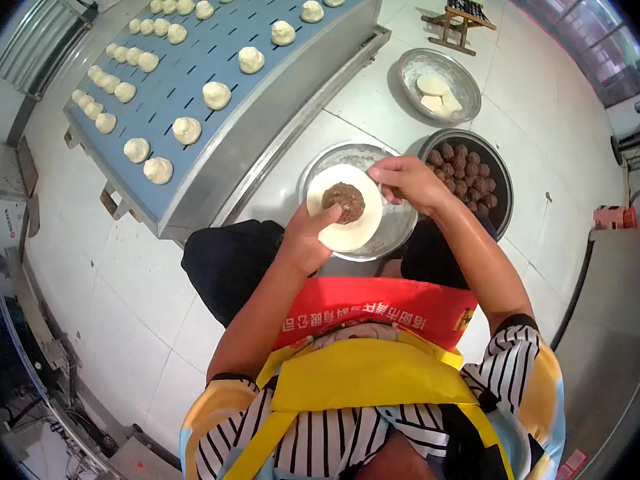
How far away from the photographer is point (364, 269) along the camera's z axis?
79.4cm

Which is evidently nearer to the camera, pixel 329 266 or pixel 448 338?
pixel 448 338

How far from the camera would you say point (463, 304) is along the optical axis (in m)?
0.445

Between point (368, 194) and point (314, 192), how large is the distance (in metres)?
0.077

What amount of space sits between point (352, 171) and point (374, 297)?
0.920ft

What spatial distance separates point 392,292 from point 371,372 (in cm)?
26.1

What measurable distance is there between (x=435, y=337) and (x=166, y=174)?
711 mm

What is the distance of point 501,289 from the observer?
281 mm

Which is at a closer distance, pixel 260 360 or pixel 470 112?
pixel 260 360

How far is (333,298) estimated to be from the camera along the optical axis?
1.686ft

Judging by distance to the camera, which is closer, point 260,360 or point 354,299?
point 260,360

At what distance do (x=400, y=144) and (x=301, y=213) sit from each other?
694 millimetres

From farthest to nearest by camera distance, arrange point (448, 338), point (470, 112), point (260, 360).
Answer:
1. point (470, 112)
2. point (448, 338)
3. point (260, 360)

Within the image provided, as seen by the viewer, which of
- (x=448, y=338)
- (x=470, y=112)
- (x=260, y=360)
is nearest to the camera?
(x=260, y=360)

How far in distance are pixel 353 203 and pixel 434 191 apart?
0.117 m

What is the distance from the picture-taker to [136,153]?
47.7 centimetres

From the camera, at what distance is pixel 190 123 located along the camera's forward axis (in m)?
0.464

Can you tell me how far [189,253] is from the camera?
0.439 m

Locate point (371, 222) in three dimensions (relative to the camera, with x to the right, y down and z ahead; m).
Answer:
(0.072, -0.025, 0.336)

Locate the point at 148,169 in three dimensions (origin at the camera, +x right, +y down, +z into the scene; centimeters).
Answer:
(-40.1, -16.6, 45.2)

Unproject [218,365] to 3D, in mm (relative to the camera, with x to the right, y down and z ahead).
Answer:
(-155, 195, 318)

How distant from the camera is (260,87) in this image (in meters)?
0.467

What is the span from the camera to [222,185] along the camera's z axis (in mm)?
623
